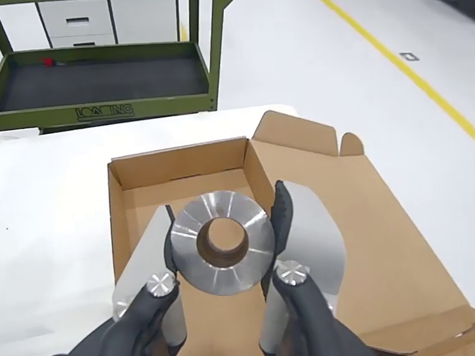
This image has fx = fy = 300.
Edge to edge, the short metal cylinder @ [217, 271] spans thirty-eight millimetres.
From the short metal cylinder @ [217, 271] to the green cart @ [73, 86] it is one thousand thirty-seven millimetres.
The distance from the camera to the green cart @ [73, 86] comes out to nine hundred twenty-two millimetres.
